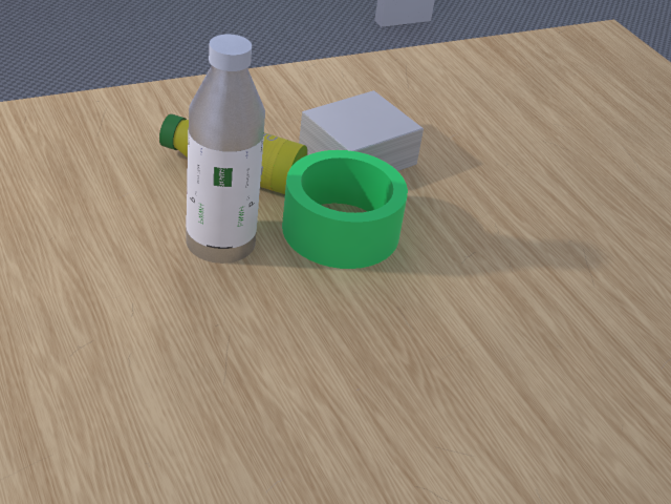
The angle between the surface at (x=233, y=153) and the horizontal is 89°.
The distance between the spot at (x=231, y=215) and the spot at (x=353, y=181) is 13.6 cm.
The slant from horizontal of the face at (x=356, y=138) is 0°.
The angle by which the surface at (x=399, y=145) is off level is 90°.
